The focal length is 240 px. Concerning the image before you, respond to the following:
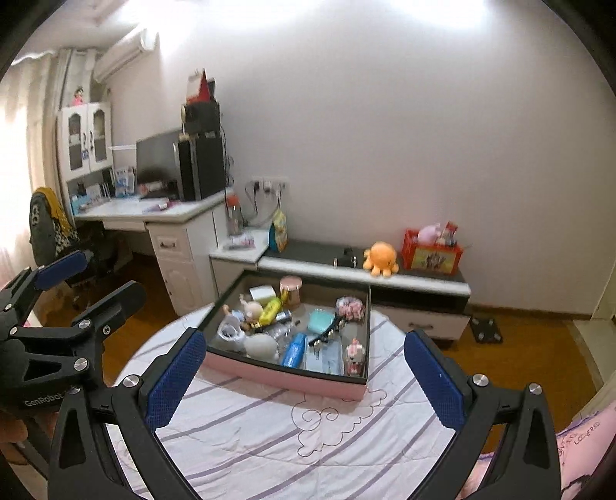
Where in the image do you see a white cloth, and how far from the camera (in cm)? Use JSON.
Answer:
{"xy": [270, 435], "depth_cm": 25.2}

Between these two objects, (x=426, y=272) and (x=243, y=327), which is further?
(x=426, y=272)

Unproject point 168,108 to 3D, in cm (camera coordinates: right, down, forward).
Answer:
(-99.9, -115.4, 127.5)

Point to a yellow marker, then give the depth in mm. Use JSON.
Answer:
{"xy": [270, 308], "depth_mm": 437}

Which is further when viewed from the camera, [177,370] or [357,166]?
[357,166]

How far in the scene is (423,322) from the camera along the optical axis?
3.748ft

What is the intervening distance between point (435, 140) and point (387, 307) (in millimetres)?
963

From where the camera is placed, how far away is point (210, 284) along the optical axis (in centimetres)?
133.0

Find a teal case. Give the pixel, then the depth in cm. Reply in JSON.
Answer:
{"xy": [320, 320], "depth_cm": 40.5}

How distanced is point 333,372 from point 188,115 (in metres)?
1.364

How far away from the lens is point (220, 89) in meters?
1.155

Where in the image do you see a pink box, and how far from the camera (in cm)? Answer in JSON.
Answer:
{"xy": [285, 377], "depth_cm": 30.4}

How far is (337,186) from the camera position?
4.318 feet

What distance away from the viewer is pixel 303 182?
1.352 metres

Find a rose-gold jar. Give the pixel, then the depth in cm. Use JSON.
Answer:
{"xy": [291, 289], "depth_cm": 46.4}

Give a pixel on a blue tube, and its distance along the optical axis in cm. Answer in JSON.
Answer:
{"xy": [295, 349], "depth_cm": 36.9}

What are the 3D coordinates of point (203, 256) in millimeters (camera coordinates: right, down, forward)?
(-553, -38, 1240)

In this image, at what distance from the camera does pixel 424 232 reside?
3.863ft

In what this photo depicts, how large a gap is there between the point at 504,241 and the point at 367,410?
62.08 inches

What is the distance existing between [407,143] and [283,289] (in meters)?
1.127

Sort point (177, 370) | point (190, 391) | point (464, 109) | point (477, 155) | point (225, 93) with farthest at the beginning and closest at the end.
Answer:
point (225, 93) → point (477, 155) → point (464, 109) → point (190, 391) → point (177, 370)

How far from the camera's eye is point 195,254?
116.4 centimetres

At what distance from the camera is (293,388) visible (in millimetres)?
314
